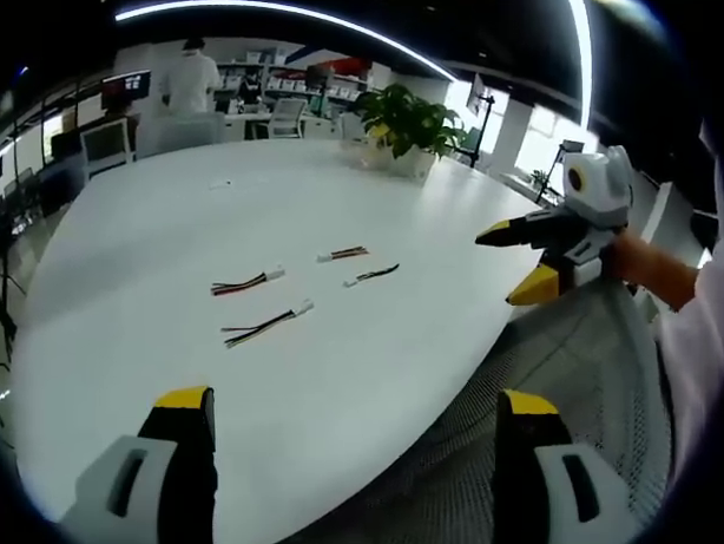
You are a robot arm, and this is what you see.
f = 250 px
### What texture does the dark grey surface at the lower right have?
It has a fine, mesh-like woven texture.

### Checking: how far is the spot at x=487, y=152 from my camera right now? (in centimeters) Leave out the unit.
417.3

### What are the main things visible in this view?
Table, wire connectors, potted plant, grippers, chairs, shelves, people, ceiling lights

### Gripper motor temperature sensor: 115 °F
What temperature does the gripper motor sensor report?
115 °F

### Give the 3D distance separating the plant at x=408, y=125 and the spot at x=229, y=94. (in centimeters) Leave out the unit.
454.7

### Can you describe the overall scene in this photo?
A large white table in an office-like room holds several short bundles of coloured wires with white connectors, with a leafy green plant at its far side. A person's arm reaches in from the right with a black, white and yellow gripper device, while someone in a white top stands in the background. Bright strip lights run across a dark ceiling.

